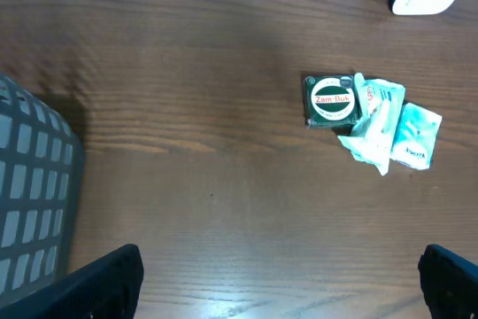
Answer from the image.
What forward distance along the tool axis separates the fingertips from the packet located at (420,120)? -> approximately 28.0 cm
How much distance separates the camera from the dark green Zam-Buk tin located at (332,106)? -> approximately 36.1 cm
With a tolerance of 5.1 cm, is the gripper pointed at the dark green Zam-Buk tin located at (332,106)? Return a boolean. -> false
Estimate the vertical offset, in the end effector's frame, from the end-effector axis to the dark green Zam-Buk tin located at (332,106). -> 2.6 cm down
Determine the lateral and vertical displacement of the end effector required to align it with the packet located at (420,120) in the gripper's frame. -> 18.2 cm right / 4.3 cm down
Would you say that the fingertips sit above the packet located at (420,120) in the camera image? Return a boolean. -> false
